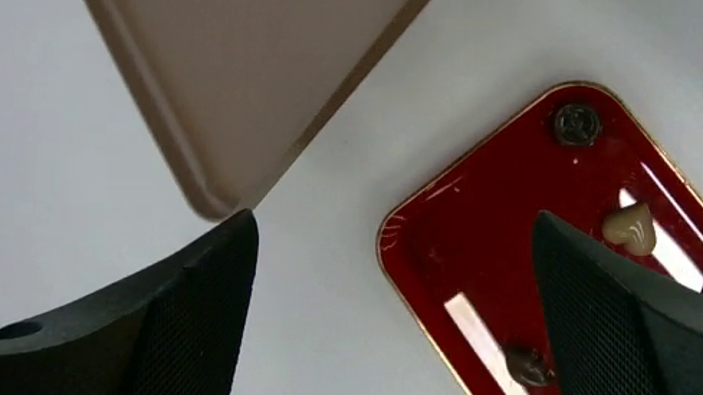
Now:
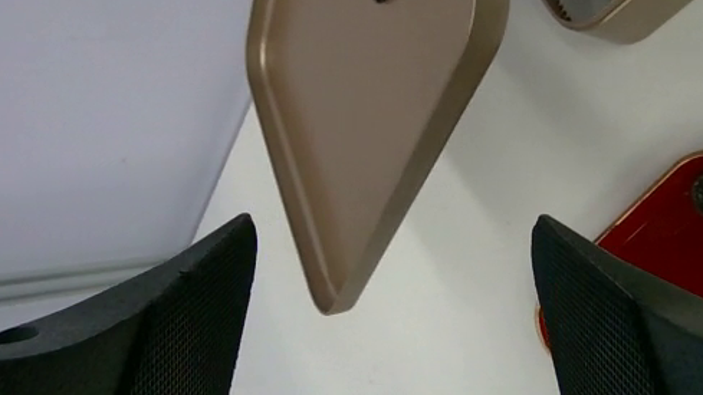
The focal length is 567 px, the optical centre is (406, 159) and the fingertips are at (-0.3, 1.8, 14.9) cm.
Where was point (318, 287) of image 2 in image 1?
[196, 197]
